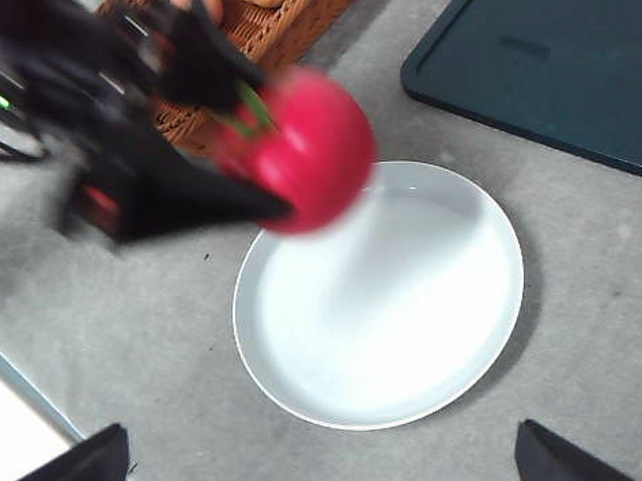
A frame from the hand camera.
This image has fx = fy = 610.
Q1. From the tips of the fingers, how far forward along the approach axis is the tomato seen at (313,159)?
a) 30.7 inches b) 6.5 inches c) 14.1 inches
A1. b

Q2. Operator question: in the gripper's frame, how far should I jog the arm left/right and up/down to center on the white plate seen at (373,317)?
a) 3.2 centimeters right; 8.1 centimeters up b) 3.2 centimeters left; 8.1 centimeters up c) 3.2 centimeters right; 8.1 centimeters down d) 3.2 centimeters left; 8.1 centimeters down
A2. c

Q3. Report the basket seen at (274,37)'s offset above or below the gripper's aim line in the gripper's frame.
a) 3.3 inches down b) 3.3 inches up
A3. b

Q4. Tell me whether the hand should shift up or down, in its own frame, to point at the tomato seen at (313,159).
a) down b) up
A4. b

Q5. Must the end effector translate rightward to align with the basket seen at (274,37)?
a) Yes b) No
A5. b

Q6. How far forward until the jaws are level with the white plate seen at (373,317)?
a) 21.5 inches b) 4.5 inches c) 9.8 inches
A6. c

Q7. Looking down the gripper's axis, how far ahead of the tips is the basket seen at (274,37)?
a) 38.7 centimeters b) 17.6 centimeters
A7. a

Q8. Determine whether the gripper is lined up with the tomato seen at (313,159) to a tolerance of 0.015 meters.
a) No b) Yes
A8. a

